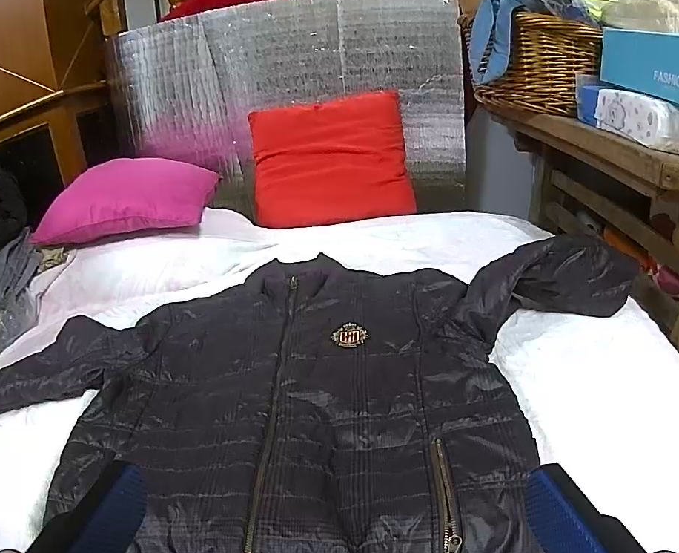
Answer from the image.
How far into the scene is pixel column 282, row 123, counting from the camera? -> 120.6 centimeters
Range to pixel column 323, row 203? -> 111.4 centimeters
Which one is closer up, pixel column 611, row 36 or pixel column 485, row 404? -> pixel column 485, row 404
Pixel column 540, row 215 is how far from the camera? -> 133.9 centimeters
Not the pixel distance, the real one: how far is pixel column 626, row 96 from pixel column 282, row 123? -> 87.5 centimeters
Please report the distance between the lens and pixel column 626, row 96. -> 60.2 centimeters
